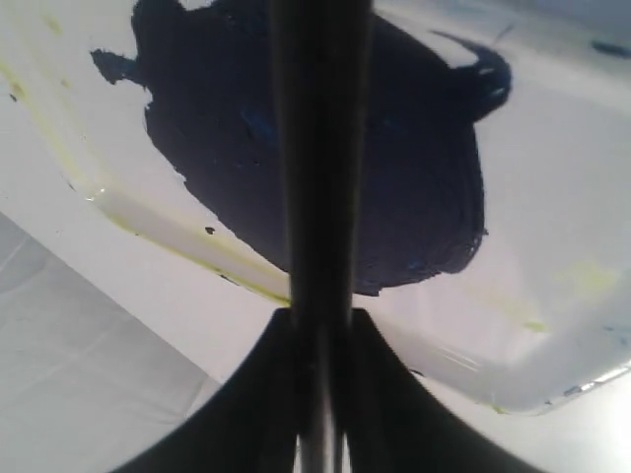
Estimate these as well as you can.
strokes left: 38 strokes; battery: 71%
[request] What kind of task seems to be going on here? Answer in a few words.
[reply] Painting, using a paint tray
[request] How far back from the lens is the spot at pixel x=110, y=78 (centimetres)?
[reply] 18.0 cm
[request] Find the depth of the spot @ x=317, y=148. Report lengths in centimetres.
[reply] 7.9 cm
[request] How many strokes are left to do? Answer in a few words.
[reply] 38 strokes
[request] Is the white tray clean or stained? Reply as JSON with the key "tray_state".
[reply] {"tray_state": "stained"}
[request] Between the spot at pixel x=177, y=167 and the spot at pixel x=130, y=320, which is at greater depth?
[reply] the spot at pixel x=130, y=320
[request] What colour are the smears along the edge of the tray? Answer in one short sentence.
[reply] The smears along the tray's edge are yellow.
